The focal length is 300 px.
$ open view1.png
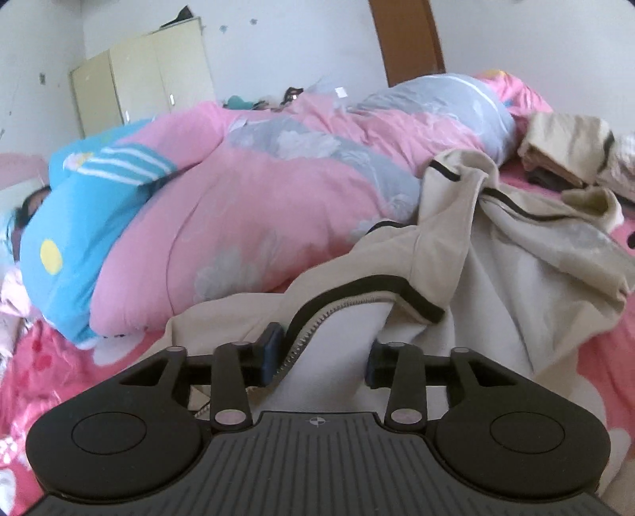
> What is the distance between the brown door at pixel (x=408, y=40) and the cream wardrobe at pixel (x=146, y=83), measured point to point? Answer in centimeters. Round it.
206 centimetres
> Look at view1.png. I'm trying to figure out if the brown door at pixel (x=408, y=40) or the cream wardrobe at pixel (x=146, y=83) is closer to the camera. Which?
the cream wardrobe
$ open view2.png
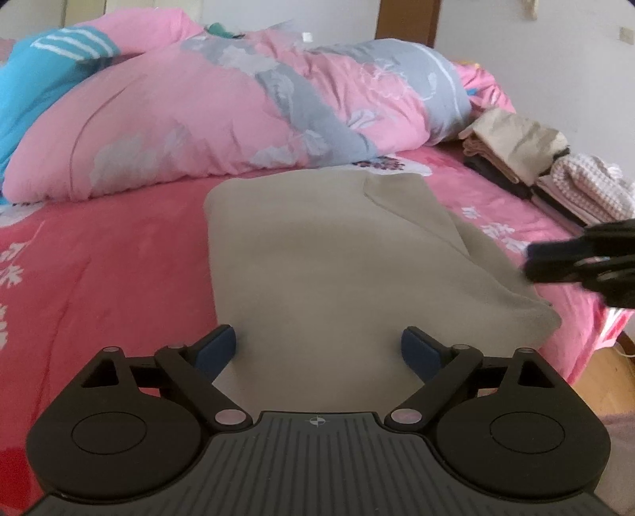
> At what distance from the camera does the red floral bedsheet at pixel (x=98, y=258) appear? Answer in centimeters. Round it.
22 centimetres
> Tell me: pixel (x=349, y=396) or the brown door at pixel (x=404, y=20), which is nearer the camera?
pixel (x=349, y=396)
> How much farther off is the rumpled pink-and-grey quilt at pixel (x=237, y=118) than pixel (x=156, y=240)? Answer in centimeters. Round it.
13 centimetres
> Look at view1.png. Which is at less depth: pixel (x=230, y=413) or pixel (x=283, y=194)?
pixel (x=230, y=413)
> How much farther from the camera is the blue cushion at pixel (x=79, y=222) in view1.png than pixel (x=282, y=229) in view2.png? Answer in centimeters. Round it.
14 centimetres
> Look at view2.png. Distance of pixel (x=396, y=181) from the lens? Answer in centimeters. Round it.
29 centimetres
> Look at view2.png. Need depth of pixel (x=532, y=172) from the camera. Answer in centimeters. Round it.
50 centimetres
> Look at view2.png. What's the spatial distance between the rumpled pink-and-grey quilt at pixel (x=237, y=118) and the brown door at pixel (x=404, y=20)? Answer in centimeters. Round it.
250 centimetres
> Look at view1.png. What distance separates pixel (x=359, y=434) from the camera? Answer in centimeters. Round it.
6 centimetres
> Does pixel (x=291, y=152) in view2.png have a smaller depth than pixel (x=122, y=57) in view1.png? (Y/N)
Y
